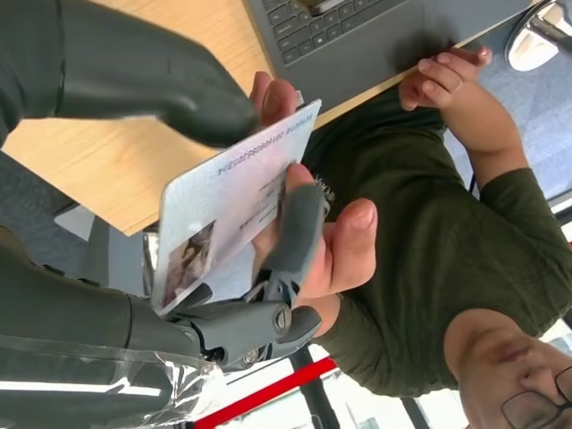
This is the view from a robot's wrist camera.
camera range to the surface at (447, 295): 0.624 m
the surface at (410, 334)/the surface at (434, 164) farther from lens: the surface at (434, 164)
estimated depth of the surface at (397, 357): 0.636 m
camera-to-surface at (471, 263) distance: 0.631 m
the surface at (391, 195) range from camera: 0.708 m
the surface at (503, 315) distance to camera: 0.601 m
